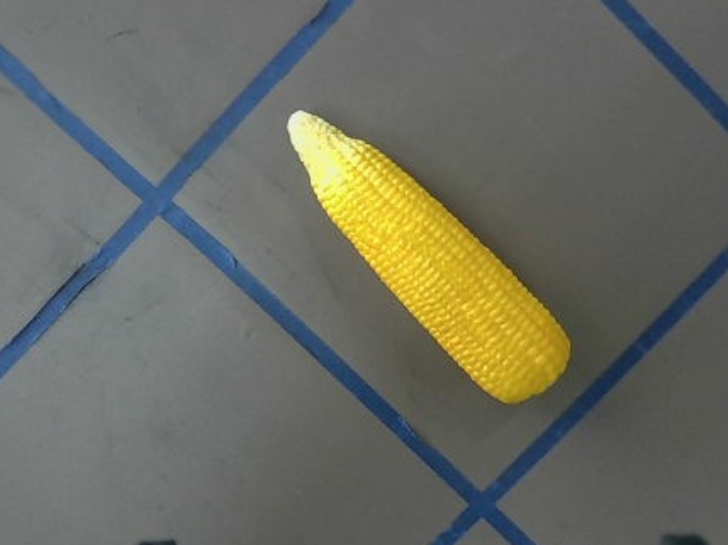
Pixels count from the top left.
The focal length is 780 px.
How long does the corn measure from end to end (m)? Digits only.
0.181
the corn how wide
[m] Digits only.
0.046
